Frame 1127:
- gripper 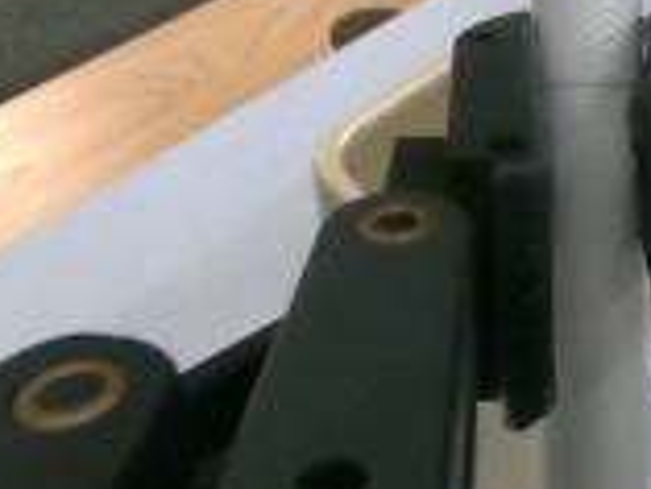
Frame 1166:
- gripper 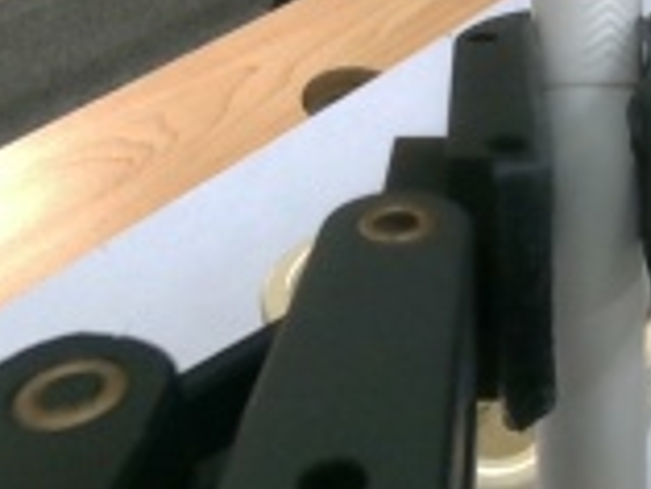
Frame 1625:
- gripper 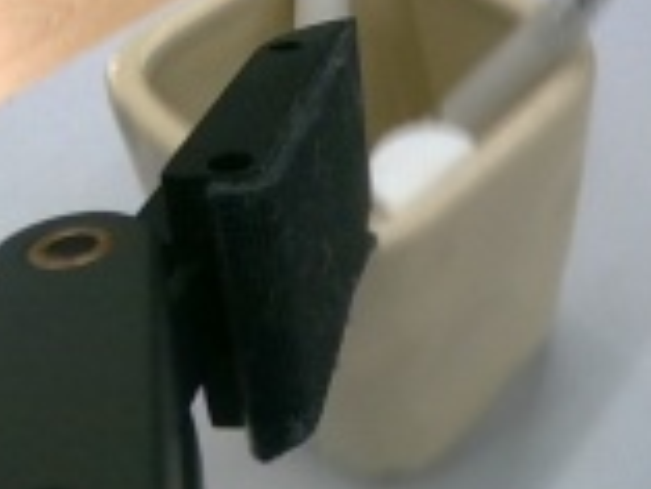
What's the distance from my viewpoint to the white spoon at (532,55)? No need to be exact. 0.18 m
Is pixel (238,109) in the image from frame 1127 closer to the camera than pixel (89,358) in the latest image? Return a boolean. False
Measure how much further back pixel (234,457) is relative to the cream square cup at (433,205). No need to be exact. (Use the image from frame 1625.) 0.09 m
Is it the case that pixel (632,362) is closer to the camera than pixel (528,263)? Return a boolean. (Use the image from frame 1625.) False
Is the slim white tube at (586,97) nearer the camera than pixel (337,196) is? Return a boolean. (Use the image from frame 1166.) True
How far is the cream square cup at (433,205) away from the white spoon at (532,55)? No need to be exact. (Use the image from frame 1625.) 0.04 m
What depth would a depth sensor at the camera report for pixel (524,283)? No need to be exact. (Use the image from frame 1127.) 0.08 m
